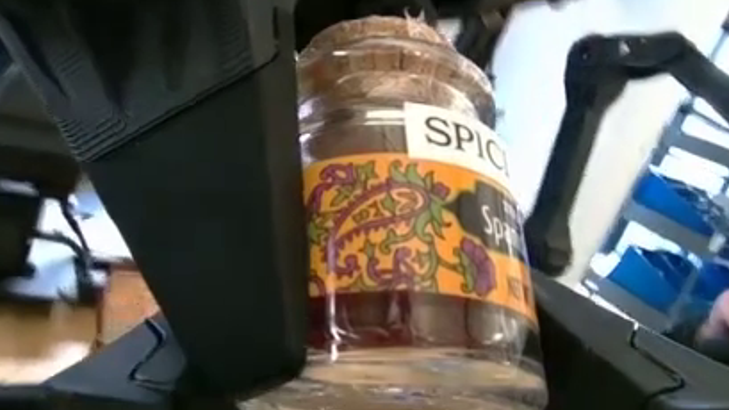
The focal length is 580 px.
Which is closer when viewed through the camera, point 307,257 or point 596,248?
point 307,257

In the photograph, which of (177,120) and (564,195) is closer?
(177,120)

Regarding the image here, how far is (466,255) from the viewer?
76 millimetres

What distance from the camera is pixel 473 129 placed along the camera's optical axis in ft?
0.289

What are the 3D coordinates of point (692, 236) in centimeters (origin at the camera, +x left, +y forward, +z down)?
(-142.8, 265.0, 13.2)

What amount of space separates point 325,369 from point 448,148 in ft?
0.113

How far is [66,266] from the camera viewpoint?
491 mm

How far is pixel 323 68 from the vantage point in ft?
0.298

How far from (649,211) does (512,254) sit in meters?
2.946

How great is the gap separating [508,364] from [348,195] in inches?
1.14

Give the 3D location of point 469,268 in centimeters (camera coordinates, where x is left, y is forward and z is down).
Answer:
(-1.3, 7.5, 0.8)

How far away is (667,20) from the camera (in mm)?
2428

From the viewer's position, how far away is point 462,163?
82 mm

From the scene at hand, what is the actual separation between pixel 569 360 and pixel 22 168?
452 millimetres

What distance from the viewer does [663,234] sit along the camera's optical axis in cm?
274.6

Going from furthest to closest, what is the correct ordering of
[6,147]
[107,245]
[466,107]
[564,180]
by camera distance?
[564,180] → [107,245] → [6,147] → [466,107]

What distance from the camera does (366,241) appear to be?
0.075m
